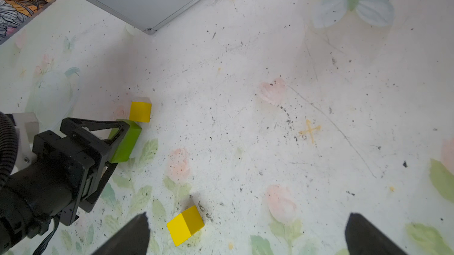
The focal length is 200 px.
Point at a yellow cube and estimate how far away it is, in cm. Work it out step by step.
Position in the image: (186, 224)
Edge pixels: (178, 215), (192, 235)
Size in the image = sqrt((192 - 178)^2 + (235 - 215)^2) = 24 px
Actual size ≈ 2.9 cm
Depth = focal length * actual size / size in the image = 200 * 2.9 / 24 = 24.2 cm
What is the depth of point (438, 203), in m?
0.19
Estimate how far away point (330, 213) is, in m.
0.22
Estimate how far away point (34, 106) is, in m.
0.48
